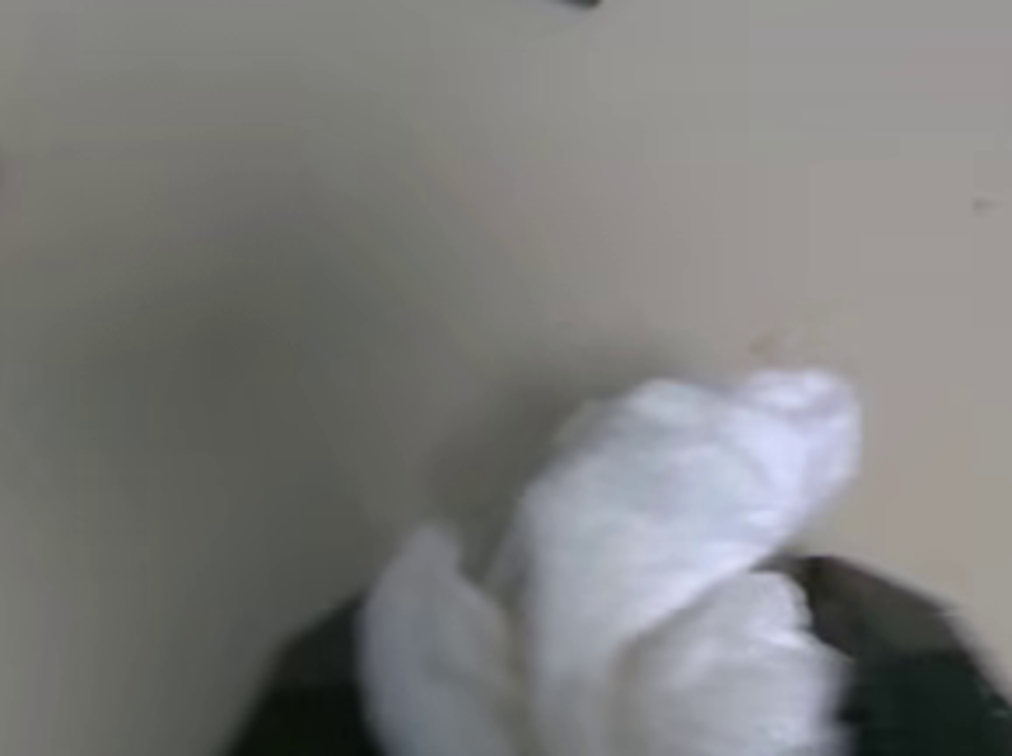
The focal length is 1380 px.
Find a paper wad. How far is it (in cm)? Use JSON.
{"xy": [614, 712], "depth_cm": 9.2}
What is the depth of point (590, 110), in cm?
14.7
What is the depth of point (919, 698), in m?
0.091
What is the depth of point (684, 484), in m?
0.098
